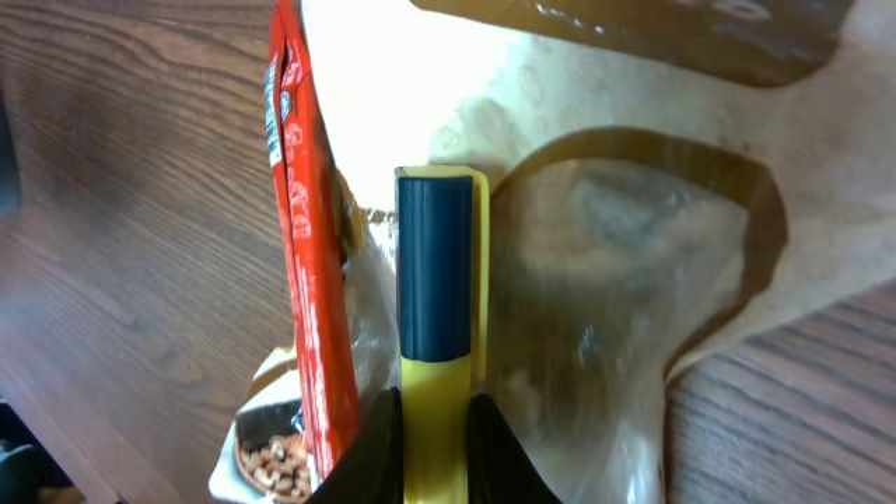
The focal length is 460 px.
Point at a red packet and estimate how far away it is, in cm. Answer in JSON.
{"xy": [294, 123], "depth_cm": 11.9}
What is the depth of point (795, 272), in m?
0.09
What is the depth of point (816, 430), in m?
0.09
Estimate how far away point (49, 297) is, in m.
0.34
